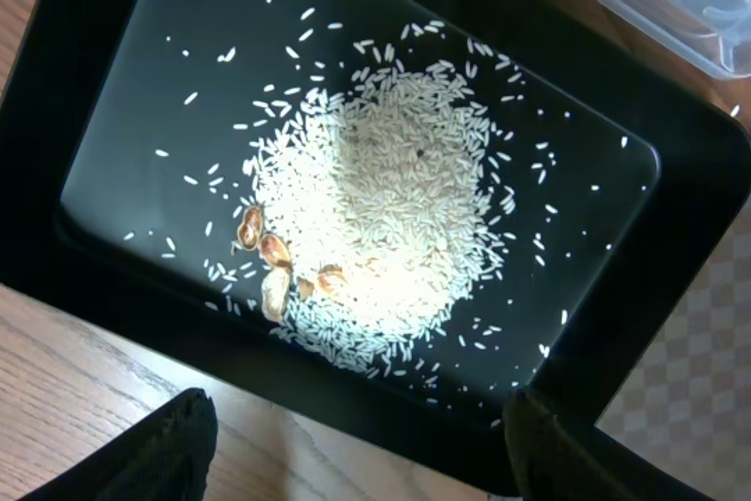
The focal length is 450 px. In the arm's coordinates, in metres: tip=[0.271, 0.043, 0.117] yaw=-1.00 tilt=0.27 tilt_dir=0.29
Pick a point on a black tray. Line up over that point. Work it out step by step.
Black tray: pixel (49, 216)
Spot straight below the gripper: (334, 272)
Gap right in the picture ≈ -0.129 m
Gap up in the picture ≈ 0.027 m
Picture right, in the arm's axes = (cos(yaw), sin(yaw)) = (cos(-1.00), sin(-1.00)) = (0.540, -0.841)
Picture up, in the arm's axes = (-sin(yaw), cos(yaw)) = (0.841, 0.540)
Move = gap right · picture right + gap up · picture up = -0.129 · (0.540, -0.841) + 0.027 · (0.841, 0.540) = (-0.047, 0.123) m
Target = tip + move = (0.271, 0.043) + (-0.047, 0.123) = (0.224, 0.166) m
Distance to move = √((-0.047)² + 0.123²) = 0.132 m
Lined up already (within 0.02 m)? 0.132 ≥ 0.02, so no
